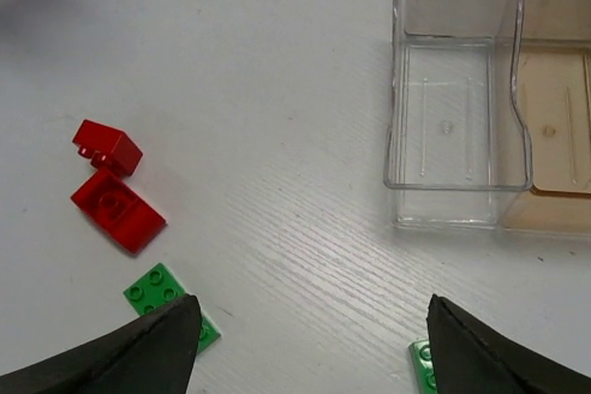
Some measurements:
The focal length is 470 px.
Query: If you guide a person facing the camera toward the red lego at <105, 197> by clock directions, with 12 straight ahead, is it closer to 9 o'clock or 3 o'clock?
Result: 3 o'clock
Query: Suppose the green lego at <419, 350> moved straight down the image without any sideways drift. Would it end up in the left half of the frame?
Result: no
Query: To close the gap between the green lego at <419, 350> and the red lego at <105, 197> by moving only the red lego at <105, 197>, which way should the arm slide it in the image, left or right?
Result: right
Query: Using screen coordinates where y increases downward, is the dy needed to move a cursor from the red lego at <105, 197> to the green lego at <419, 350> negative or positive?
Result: positive
